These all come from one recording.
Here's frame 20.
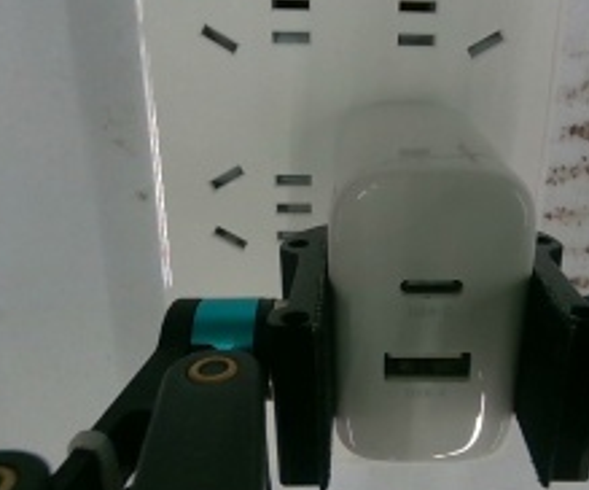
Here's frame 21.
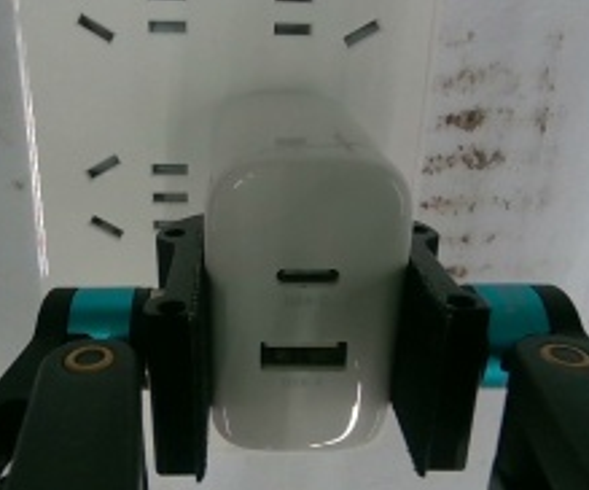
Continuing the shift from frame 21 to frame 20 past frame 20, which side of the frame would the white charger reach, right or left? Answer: Right.
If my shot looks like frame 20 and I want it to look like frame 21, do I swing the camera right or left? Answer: Right.
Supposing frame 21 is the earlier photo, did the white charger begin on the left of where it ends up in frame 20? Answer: Yes.
